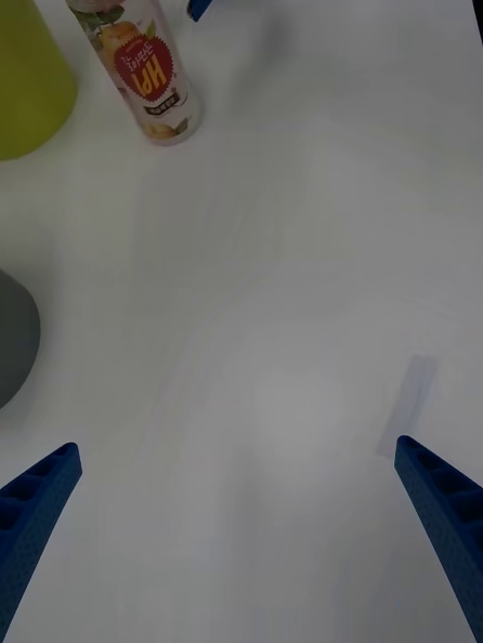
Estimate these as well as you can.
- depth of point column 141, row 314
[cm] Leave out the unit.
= 39.2
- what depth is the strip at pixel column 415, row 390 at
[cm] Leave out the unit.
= 32.1
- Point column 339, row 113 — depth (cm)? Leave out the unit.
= 41.5
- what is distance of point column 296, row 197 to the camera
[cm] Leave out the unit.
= 39.7
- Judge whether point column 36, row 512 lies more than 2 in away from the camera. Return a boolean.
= true
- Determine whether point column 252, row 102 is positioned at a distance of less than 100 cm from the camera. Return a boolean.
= true
